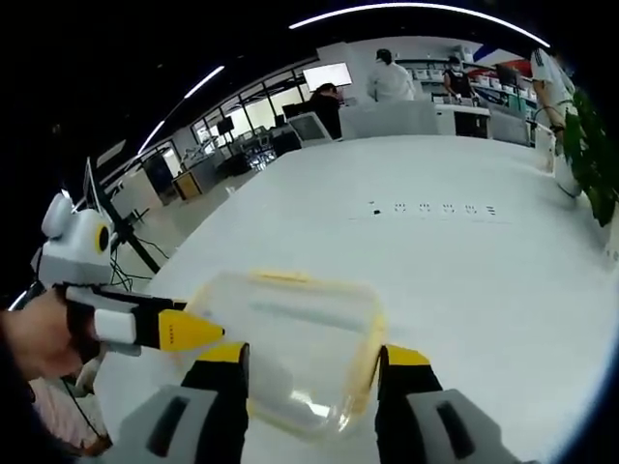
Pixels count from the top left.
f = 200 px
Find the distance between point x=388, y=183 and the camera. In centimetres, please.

39.9 centimetres

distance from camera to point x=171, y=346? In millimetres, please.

102 millimetres

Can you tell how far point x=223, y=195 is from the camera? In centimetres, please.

317.1 centimetres

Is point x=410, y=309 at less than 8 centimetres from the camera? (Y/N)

N

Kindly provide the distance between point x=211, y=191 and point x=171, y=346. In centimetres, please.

436.3 centimetres

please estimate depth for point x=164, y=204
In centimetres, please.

464.9 centimetres

